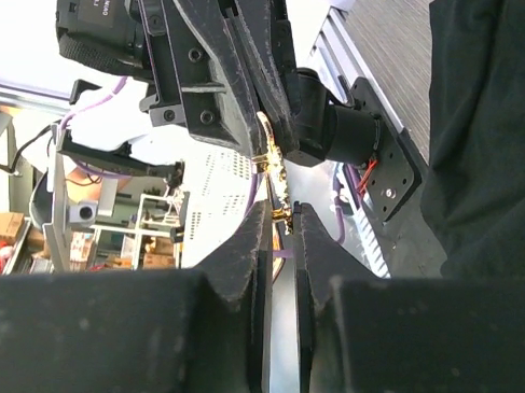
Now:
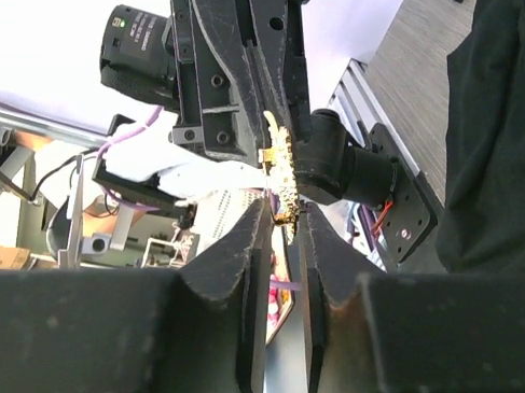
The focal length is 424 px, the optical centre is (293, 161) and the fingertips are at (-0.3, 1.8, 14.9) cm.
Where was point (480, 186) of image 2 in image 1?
[463, 146]
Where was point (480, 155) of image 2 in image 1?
[463, 114]
